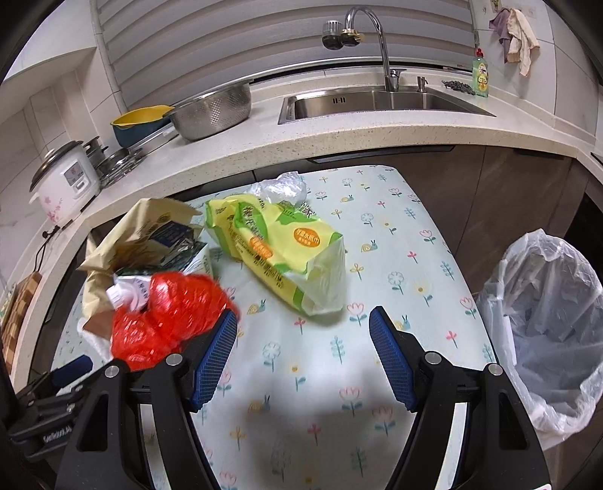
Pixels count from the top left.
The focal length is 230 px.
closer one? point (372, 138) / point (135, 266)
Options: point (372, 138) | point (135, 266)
point (135, 266)

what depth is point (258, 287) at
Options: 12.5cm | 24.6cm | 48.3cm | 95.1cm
24.6cm

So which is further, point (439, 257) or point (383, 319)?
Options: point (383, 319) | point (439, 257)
point (439, 257)

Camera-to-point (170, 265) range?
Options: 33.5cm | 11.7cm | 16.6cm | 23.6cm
23.6cm

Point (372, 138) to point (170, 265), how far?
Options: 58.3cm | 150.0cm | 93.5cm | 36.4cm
36.4cm

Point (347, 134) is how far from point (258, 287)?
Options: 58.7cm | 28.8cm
28.8cm

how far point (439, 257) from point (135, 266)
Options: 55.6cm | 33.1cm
33.1cm

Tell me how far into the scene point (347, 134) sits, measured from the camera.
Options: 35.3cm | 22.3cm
35.3cm

